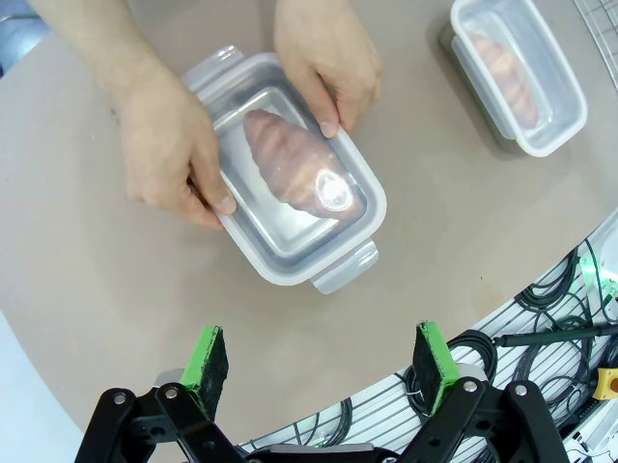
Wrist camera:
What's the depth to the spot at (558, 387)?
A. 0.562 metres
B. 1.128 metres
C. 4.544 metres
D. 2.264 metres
A. 0.562 metres
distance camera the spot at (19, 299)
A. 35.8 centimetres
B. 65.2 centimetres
A. 35.8 centimetres
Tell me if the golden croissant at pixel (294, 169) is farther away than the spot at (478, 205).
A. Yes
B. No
B. No
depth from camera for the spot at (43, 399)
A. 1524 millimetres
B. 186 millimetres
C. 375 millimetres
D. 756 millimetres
C. 375 millimetres
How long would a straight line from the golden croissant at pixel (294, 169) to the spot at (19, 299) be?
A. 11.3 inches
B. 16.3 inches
B. 16.3 inches
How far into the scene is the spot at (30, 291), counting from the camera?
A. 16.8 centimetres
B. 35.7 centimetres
B. 35.7 centimetres
